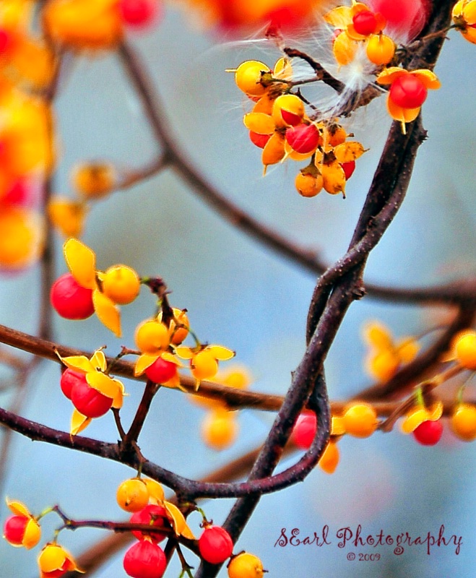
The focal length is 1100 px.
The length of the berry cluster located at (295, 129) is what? 0.031 metres.
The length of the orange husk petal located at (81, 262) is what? 0.010 metres.
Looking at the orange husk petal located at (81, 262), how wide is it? 0.005 metres.
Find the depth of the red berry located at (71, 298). 0.203 metres.
